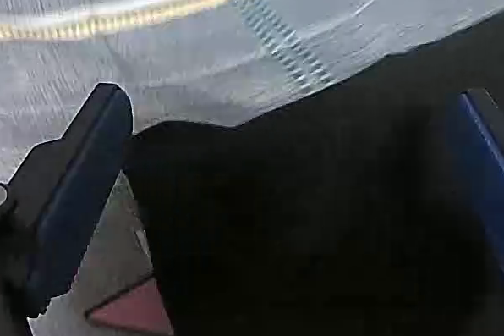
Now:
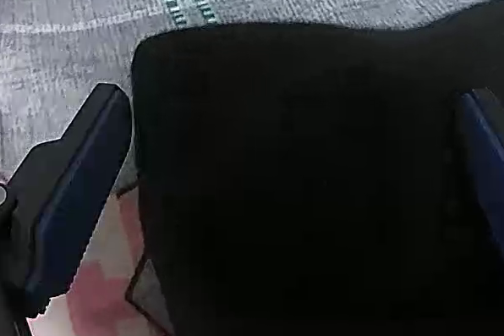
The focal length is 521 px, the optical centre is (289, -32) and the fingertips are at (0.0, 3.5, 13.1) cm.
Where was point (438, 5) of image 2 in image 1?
[458, 25]
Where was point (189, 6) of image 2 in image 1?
[286, 48]
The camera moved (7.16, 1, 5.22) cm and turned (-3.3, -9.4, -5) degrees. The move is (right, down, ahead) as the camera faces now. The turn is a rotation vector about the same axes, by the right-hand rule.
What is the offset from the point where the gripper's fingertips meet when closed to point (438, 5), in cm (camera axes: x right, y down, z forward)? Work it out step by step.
In image 1: (458, 25)
Lens distortion: small
Corrected for the turn = (458, 25) rotated by (3.3, 9.4, 5) degrees = (552, 17)
Parallax in x = 552 - 438 = 114 px
Pixels from centre = 552 - 289 = 263 px
Depth = (focal length × move right - pixels from centre × move ahead) / parallax = (521 × 7.16 - 263 × 5.22) / 114 = (3730.36 - 1372.86) / 114 = 2357.5 / 114 = 20.7 cm
Right of the camera ≈ 6.1 cm
Down from the camera ≈ 1.5 cm
From the fingertips = (right, down, depth) - fingertips = (6.1, 1.5, 20.7) - (0.0, 3.5, 13.1) = (6.1, -2.0, 7.6) cm
Is that point where the fingertips would close? no
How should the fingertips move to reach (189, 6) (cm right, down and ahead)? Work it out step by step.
In image 1: (286, 48)
Lens distortion: small
Corrected for the turn = (286, 48) rotated by (3.3, 9.4, 5) degrees = (366, 21)
Parallax in x = 366 - 189 = 177 px
Pixels from centre = 366 - 289 = 77 px
Depth = (focal length × move right - pixels from centre × move ahead) / parallax = (521 × 7.16 - 77 × 5.22) / 177 = (3730.36 - 401.94) / 177 = 3328.42 / 177 = 18.8 cm
Right of the camera = (x - centre x) × depth / focal length = (189 - 289) × 18.8 / 521 = -3.6 cm
Down from the camera = (y - centre y) × depth / focal length = (6 - (-32)) × 18.8 / 521 = 1.4 cm
From the fingertips = (right, down, depth) - fingertips = (-3.6, 1.4, 18.8) - (0.0, 3.5, 13.1) = (-3.6, -2.1, 5.7) cm
Is that point where the fingertips would close? no
